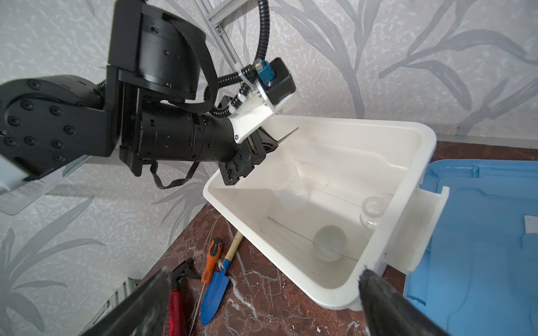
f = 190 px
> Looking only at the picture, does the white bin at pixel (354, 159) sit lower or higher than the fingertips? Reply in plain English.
The white bin at pixel (354, 159) is higher in the picture.
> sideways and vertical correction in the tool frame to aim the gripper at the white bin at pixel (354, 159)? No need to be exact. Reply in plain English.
Go 17 centimetres to the right and 5 centimetres down.
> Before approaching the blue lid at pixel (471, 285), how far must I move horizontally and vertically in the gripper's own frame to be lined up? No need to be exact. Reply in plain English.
To line the gripper up with the blue lid at pixel (471, 285) in its own frame, it should move 27 centimetres to the right and 15 centimetres down.
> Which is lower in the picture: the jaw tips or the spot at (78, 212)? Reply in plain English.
In the picture, the jaw tips appear lower than the spot at (78, 212).
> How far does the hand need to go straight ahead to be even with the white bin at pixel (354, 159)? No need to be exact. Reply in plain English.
Estimated 25 centimetres.
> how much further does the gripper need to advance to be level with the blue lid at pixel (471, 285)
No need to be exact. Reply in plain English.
I'd say 9 centimetres.
